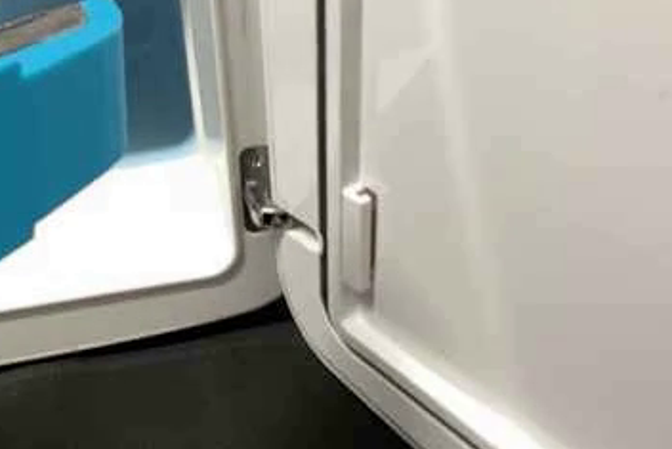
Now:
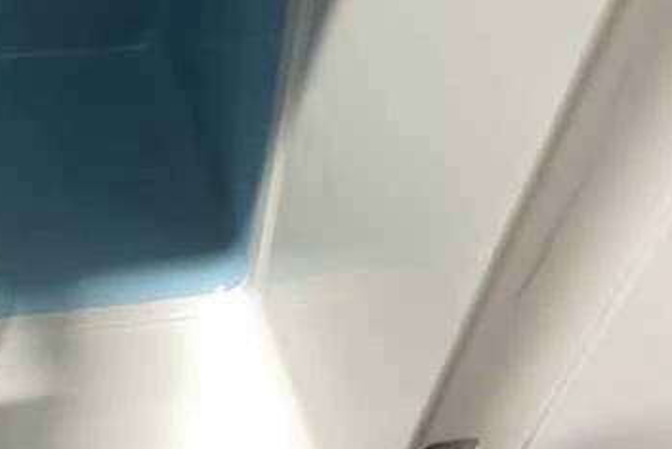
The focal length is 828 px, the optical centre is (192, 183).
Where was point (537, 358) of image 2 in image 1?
[262, 70]
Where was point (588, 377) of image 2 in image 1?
[272, 63]
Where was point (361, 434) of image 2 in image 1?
[224, 169]
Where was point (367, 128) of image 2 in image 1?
out of view
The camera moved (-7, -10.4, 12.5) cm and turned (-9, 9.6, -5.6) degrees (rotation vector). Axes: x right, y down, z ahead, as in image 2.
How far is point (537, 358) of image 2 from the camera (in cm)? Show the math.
In image 1: (262, 70)
Lens distortion: small
Corrected for the turn = (262, 70) rotated by (9, -9.6, 5.6) degrees = (140, -66)
Disparity in y = -66 − 358 = -424 px
Pixels from centre = -66 − 183 = -249 px
Depth = (focal length × move down − pixels from centre × move ahead) / disparity = (828 × (-10.4) − (-249) × 12.5) / (-424) = (-8611.2 − (-3112.5)) / (-424) = -5498.7 / (-424) = 13.0 cm
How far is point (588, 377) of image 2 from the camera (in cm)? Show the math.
In image 1: (272, 63)
Lens distortion: small
Corrected for the turn = (272, 63) rotated by (9, -9.6, 5.6) degrees = (151, -72)
Disparity in y = -72 − 377 = -449 px
Pixels from centre = -72 − 183 = -255 px
Depth = (focal length × move down − pixels from centre × move ahead) / disparity = (828 × (-10.4) − (-255) × 12.5) / (-449) = (-8611.2 − (-3187.5)) / (-449) = -5423.7 / (-449) = 12.1 cm
